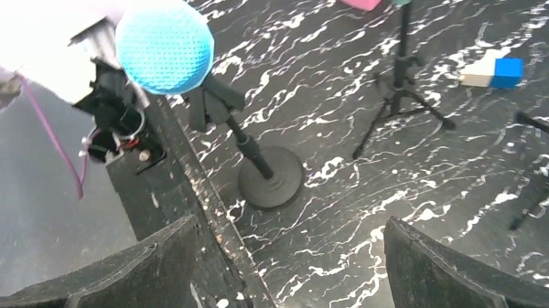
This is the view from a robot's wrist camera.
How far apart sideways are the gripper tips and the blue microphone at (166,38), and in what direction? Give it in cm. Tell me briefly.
Just about 6.1cm left.
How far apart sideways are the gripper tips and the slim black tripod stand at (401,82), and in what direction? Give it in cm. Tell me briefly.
Just about 14.5cm right.
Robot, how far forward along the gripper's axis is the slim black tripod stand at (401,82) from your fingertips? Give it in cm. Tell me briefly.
Roughly 32.6cm.
